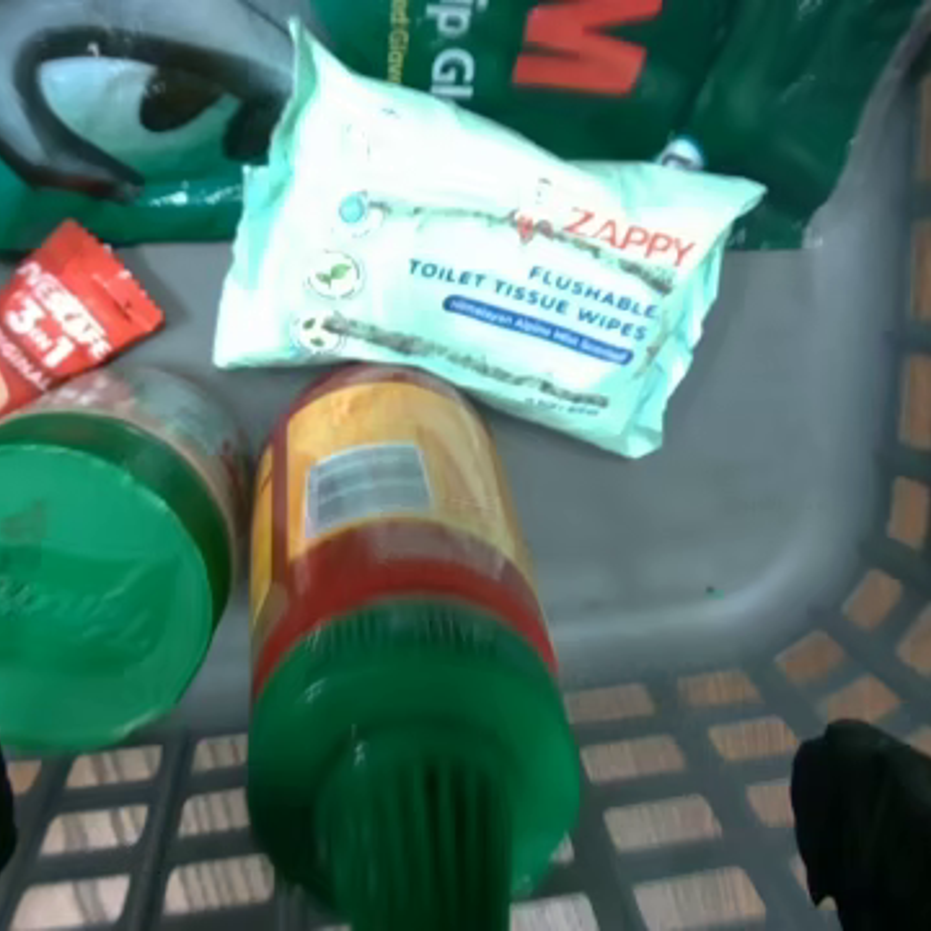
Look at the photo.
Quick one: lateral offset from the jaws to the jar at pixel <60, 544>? Left by 6.6 cm.
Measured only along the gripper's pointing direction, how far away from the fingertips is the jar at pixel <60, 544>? Approx. 6.4 cm.
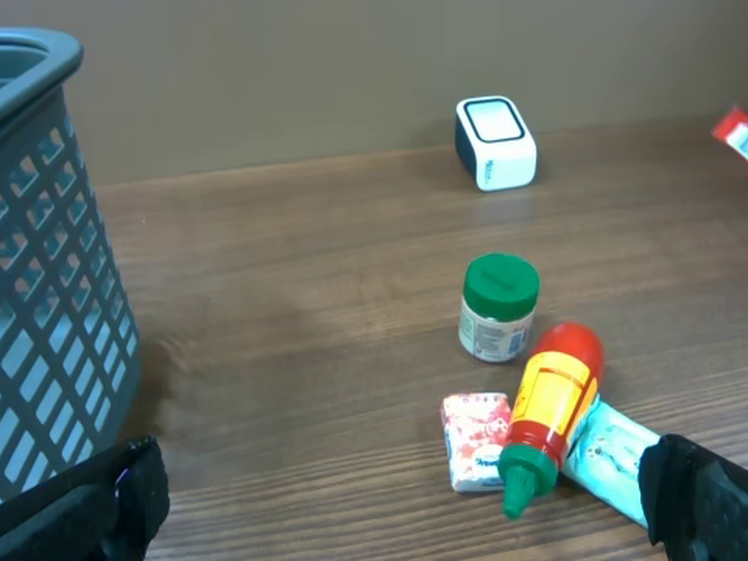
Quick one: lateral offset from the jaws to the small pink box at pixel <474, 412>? Right by 5.1 cm.
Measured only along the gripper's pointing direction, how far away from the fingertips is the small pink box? Approx. 25.3 cm.
